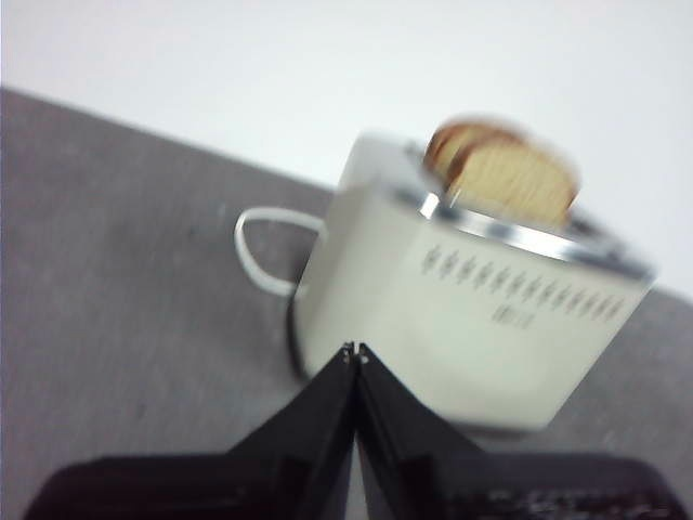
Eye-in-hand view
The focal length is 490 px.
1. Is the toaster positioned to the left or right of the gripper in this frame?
Right for the toaster.
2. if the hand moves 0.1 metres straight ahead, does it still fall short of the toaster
Yes.
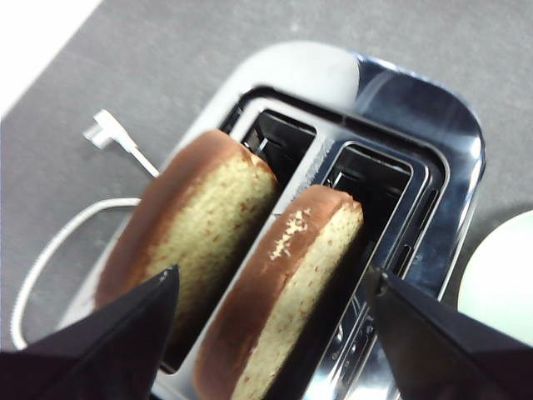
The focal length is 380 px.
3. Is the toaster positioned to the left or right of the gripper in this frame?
Right for the toaster.
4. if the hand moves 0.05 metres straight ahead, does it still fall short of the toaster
Yes.
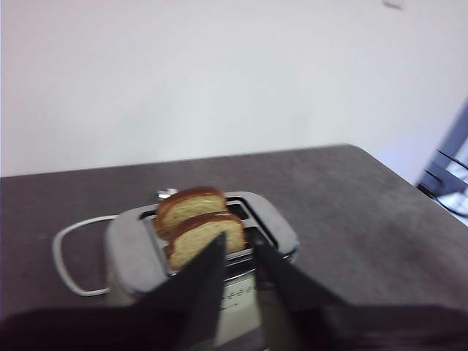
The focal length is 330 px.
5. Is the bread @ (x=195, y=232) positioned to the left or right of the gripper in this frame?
Left for the bread @ (x=195, y=232).
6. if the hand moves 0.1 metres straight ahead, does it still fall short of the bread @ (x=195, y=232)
Yes.
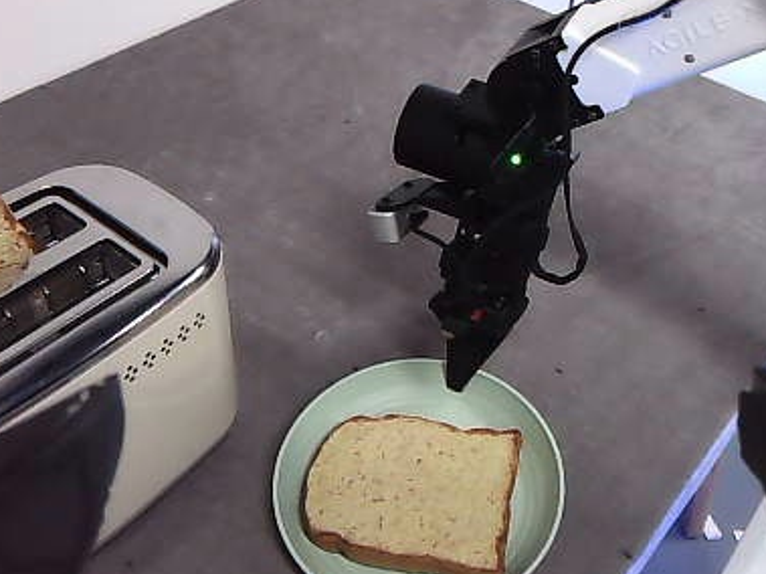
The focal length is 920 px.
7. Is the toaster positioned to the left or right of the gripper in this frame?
Left for the toaster.
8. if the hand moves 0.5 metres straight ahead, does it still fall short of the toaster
No.
